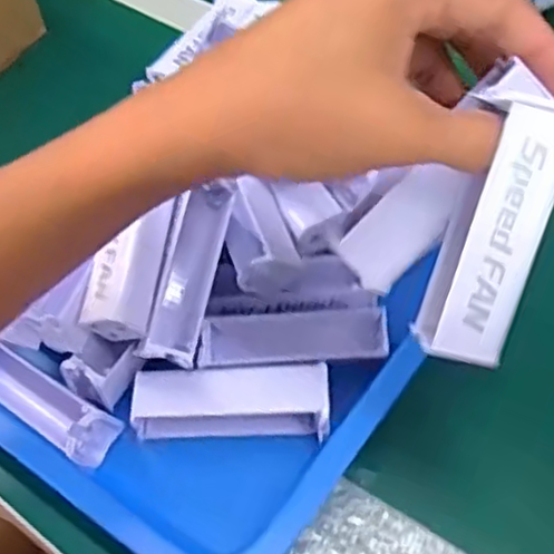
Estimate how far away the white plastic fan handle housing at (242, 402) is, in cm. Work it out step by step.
Opposite edges: (130, 402), (329, 402)
Real size ≈ 10.4 cm
Apparent size = 329 - 130 = 199 px
Focal length ≈ 780 px
Distance = focal length × real size / apparent size = 780 × 10.4 / 199 = 40.8 cm
